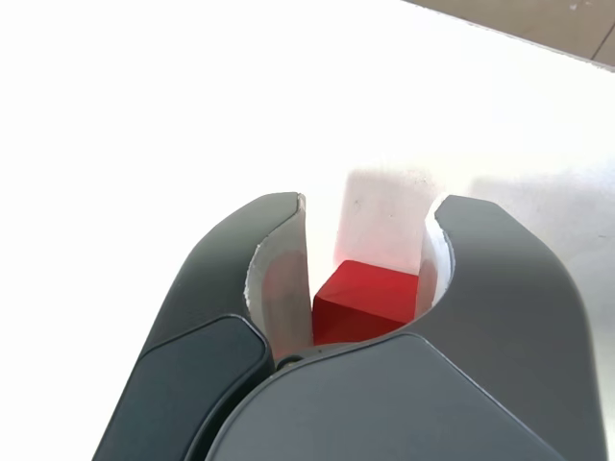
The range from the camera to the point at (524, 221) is 5.7 in.
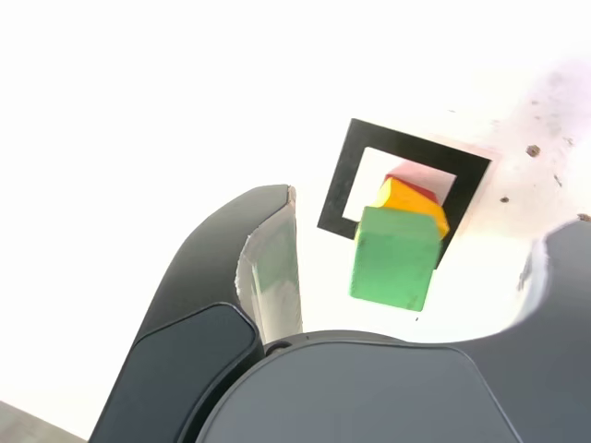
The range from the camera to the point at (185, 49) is 11.3 in.
